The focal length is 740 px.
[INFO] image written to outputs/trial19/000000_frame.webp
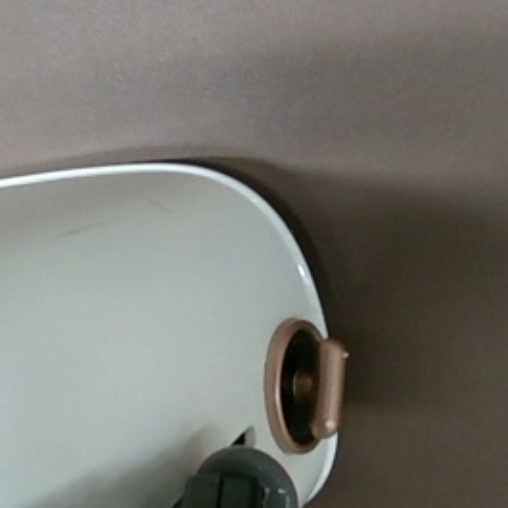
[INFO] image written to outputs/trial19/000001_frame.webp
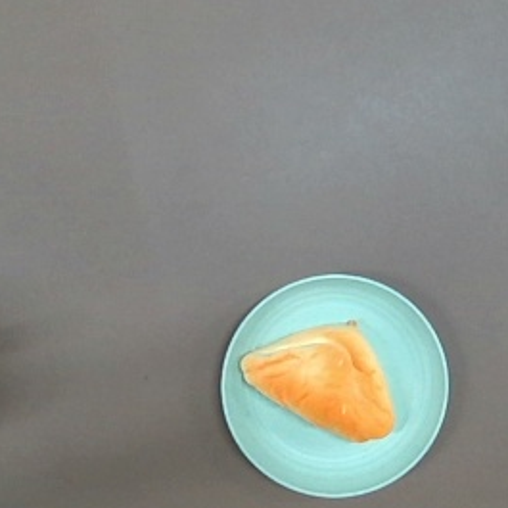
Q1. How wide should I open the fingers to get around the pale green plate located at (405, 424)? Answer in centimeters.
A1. 20.2 cm

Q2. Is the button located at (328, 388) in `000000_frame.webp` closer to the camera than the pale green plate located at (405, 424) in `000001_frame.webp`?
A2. yes

